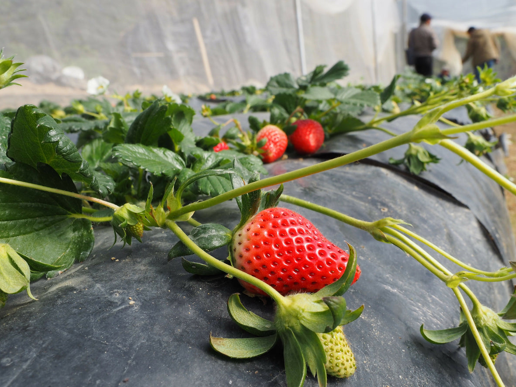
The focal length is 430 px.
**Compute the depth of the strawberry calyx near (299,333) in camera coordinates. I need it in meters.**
0.132

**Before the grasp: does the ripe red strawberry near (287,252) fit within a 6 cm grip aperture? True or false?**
true

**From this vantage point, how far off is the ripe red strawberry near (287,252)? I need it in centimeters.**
15.5

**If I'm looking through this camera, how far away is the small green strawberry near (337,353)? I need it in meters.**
0.141

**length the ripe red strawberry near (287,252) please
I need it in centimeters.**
4.8

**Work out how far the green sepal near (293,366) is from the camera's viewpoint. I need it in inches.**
5.2

